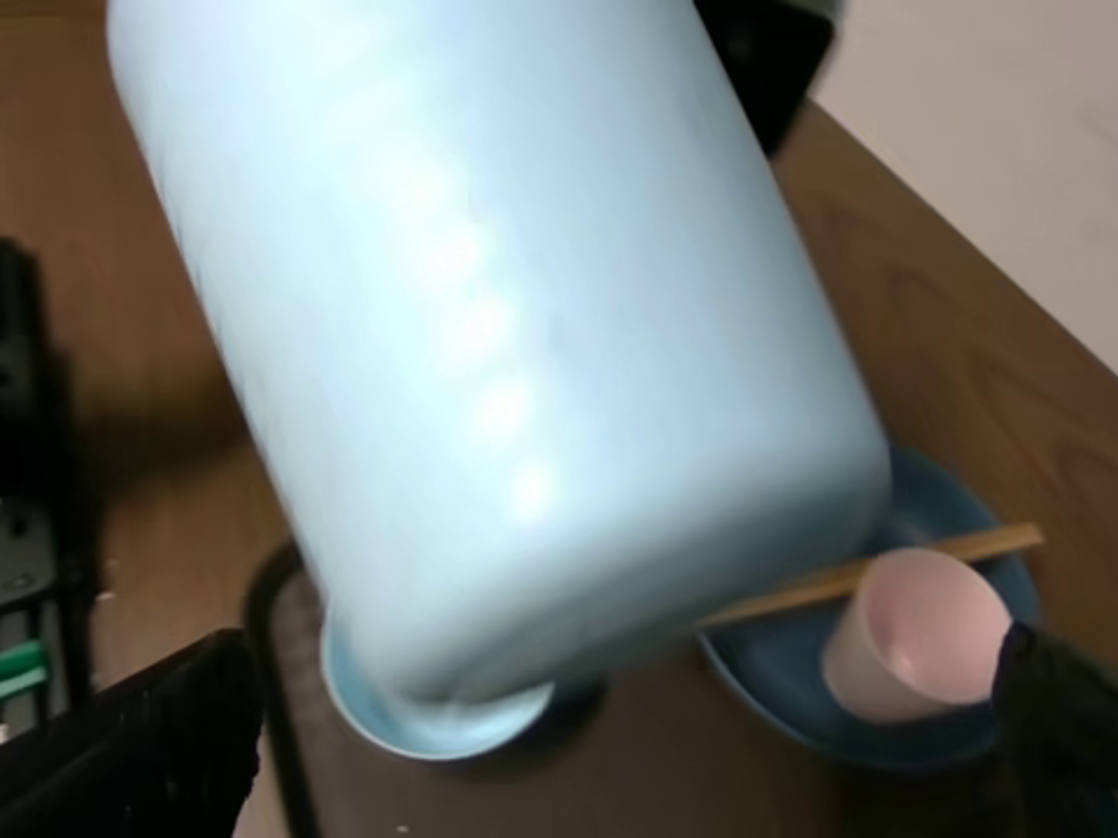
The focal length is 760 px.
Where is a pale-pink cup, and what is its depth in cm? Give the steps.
Position in the image: (925, 625)
Opposite edges: (880, 723), (964, 565)
Apparent size = √((964 - 880)² + (723 - 565)²) = 179 px
True size ≈ 9.2 cm
Depth = focal length × true size / apparent size = 760 × 9.2 / 179 = 39.1 cm
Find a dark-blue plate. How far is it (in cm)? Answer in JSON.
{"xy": [765, 652], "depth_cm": 43.0}
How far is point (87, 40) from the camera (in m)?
0.723
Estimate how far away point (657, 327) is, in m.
0.073
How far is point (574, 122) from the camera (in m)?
0.077
